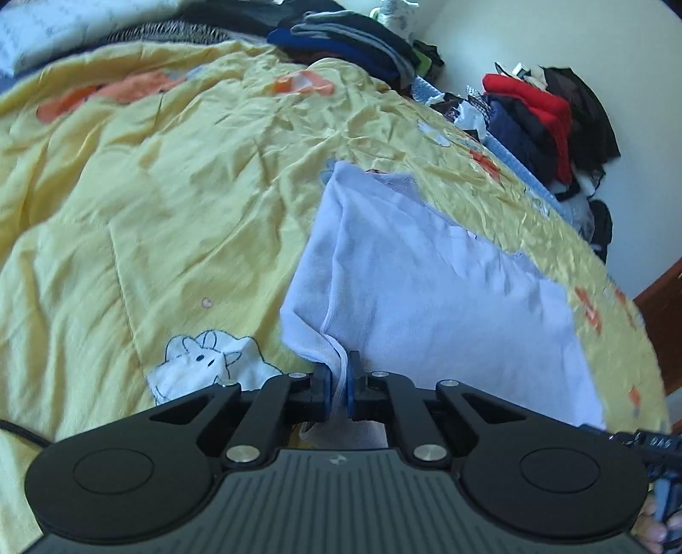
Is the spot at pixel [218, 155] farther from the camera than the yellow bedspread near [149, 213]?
yes
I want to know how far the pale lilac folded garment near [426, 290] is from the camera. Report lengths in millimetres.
213 mm
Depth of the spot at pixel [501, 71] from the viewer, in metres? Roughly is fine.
1.45 m
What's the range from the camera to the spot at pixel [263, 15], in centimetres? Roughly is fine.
52 cm
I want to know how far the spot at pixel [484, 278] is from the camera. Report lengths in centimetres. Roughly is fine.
26 cm
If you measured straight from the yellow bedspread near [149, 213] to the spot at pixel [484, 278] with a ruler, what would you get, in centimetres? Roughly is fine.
26 cm
